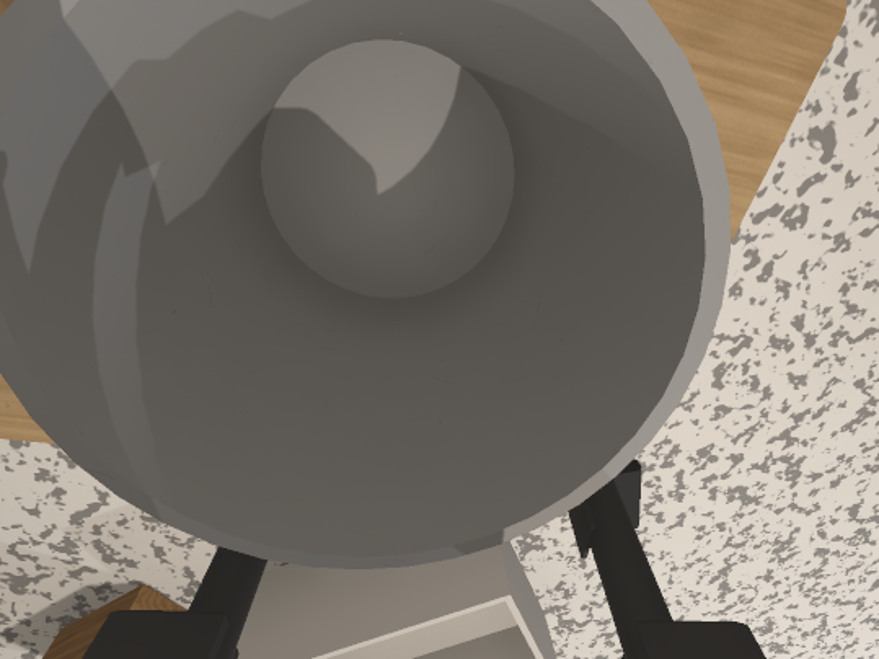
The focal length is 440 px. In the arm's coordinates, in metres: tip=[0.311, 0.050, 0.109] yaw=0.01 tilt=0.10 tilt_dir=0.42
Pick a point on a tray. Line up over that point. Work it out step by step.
Tray: pixel (390, 605)
Where the gripper would land: (426, 353)
Gap right in the picture ≈ -0.016 m
Gap up in the picture ≈ -0.099 m
Picture right, in the arm's axes = (cos(yaw), sin(yaw)) = (cos(0.01), sin(0.01)) = (1.000, 0.010)
Picture up, in the arm's axes = (-sin(yaw), cos(yaw)) = (-0.010, 1.000)
Move = gap right · picture right + gap up · picture up = -0.016 · (1.000, 0.010) + (-0.099) · (-0.010, 1.000) = (-0.015, -0.099) m
New position = tip + move = (0.311, 0.050) + (-0.015, -0.099) = (0.296, -0.049) m
Distance to move = √((-0.015)² + (-0.099)²) = 0.100 m
Already lined up (within 0.02 m)? 0.100 ≥ 0.02, so no
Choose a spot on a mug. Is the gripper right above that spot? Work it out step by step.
Mug: pixel (341, 224)
Where the gripper would land: (426, 353)
Gap right in the picture ≈ -0.028 m
Gap up in the picture ≈ 0.052 m
Picture right, in the arm's axes = (cos(yaw), sin(yaw)) = (cos(0.01), sin(0.01)) = (1.000, 0.010)
Picture up, in the arm's axes = (-sin(yaw), cos(yaw)) = (-0.010, 1.000)
Move = gap right · picture right + gap up · picture up = -0.028 · (1.000, 0.010) + 0.052 · (-0.010, 1.000) = (-0.029, 0.052) m
New position = tip + move = (0.311, 0.050) + (-0.029, 0.052) = (0.282, 0.102) m
Distance to move = √((-0.029)² + 0.052²) = 0.060 m
Lined up (within 0.02 m)? 0.060 ≥ 0.02, so no
